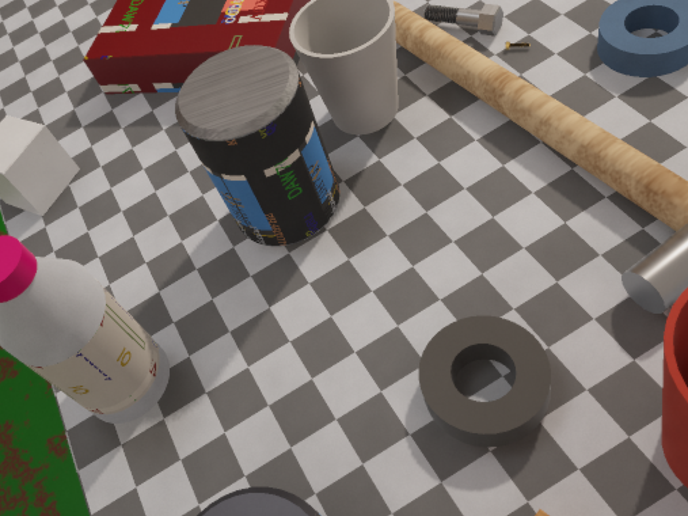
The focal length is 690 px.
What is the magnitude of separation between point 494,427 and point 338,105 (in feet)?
0.778

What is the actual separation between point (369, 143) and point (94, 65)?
0.820ft

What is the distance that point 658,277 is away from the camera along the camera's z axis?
356 mm

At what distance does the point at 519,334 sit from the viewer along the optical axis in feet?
1.190

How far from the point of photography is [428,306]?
1.329ft

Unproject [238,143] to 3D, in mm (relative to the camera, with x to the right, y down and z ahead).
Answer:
(-57, -62, 369)

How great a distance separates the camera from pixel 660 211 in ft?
1.274

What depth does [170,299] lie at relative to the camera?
1.475 ft

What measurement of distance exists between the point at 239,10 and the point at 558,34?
241mm

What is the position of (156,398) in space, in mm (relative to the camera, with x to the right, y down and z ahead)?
(-112, 84, 407)

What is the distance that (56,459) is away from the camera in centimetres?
127.7

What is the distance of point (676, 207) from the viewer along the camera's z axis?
0.381 m

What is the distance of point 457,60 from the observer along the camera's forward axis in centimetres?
47.8

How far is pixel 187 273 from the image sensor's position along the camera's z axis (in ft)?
1.503

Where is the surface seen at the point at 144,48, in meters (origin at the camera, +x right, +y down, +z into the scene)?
(-0.160, -0.169, 0.545)
